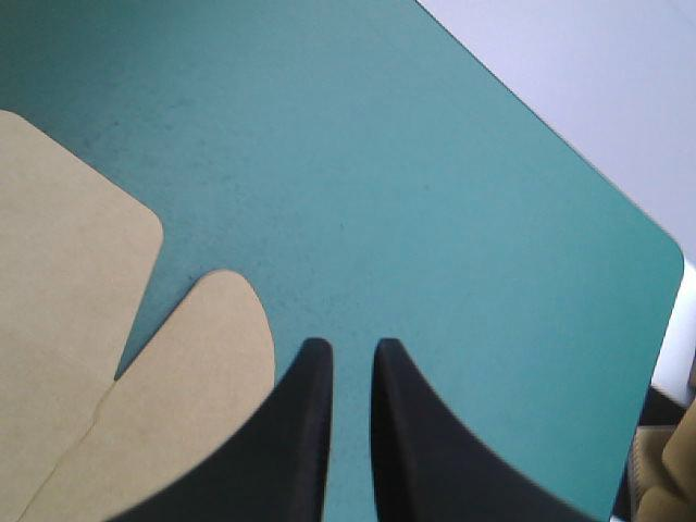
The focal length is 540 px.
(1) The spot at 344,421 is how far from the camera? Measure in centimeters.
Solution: 39.1 cm
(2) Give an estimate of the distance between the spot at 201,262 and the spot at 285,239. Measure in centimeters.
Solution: 6.2 cm
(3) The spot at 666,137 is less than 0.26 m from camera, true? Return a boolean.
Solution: False
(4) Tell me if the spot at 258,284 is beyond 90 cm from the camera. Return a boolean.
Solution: False
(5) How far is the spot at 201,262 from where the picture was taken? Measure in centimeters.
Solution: 36.0 cm
